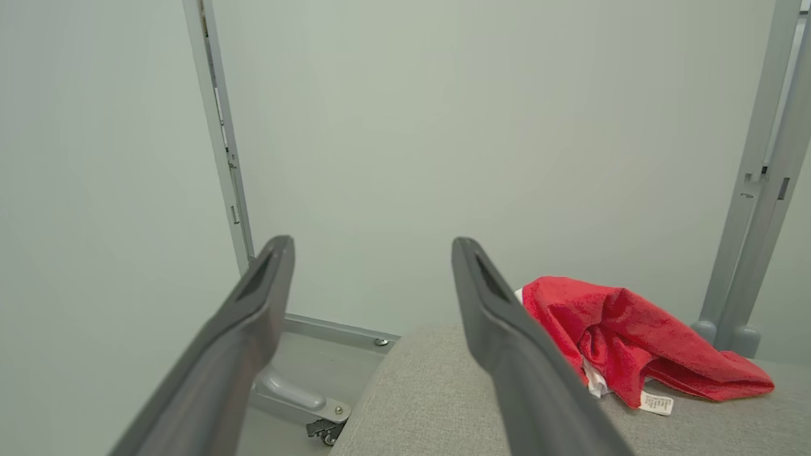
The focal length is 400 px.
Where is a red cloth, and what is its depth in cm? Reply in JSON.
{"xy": [605, 326], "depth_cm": 37.4}
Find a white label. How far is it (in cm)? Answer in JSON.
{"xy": [658, 404], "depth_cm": 35.0}
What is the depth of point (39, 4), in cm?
40.8
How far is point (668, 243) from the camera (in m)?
0.645
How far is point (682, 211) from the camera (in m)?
0.622
